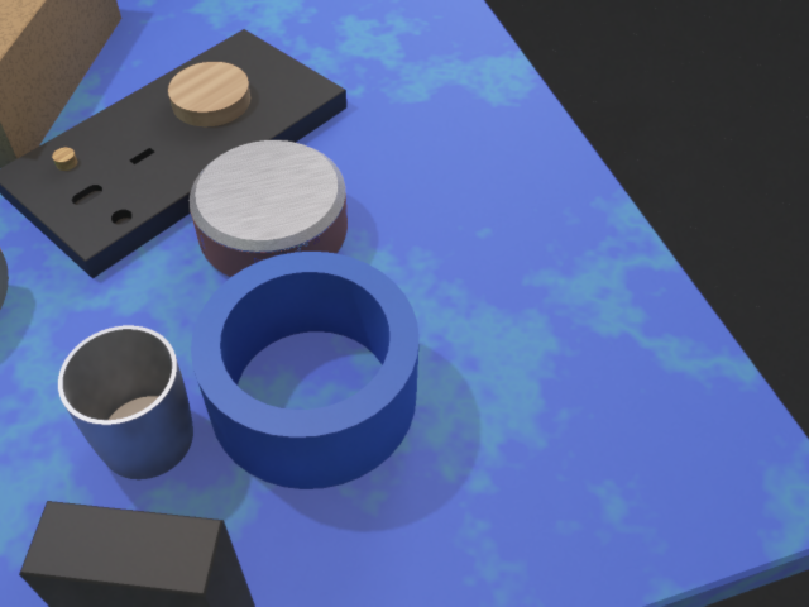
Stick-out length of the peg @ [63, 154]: 0.3 inches
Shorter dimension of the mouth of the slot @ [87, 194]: 0.4 inches
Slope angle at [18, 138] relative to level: 90°
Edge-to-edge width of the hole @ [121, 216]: 0.5 inches
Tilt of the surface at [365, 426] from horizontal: 89°
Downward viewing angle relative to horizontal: 52°
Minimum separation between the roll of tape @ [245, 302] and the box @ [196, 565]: 2.1 inches
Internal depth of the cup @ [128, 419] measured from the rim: 2.0 inches
